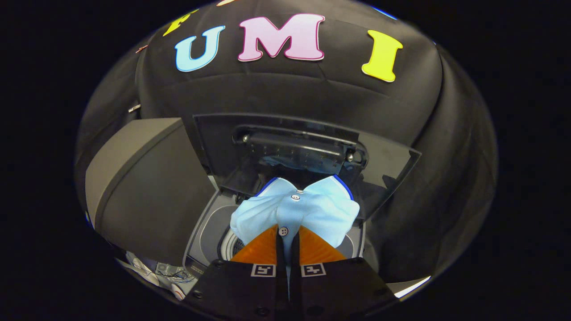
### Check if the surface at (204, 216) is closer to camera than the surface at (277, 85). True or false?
True.

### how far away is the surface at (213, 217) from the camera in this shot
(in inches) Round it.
11

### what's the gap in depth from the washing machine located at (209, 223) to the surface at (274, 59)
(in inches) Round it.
6

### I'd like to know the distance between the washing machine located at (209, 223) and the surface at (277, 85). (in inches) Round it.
23

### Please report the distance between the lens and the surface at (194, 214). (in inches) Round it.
11

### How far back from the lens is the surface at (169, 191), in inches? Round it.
8

